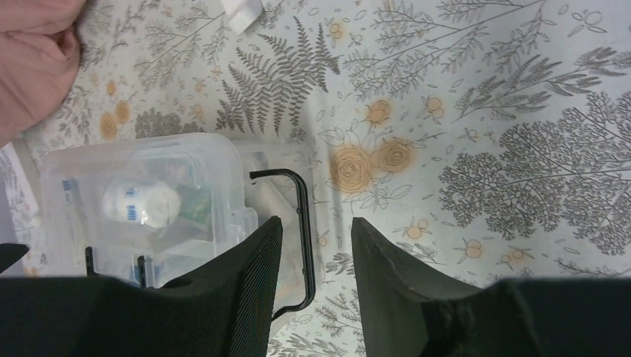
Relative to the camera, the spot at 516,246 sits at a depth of 240mm.
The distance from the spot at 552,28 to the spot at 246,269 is 250mm.
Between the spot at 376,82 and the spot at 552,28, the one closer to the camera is the spot at 552,28.
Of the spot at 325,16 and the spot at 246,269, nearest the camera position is the spot at 246,269.
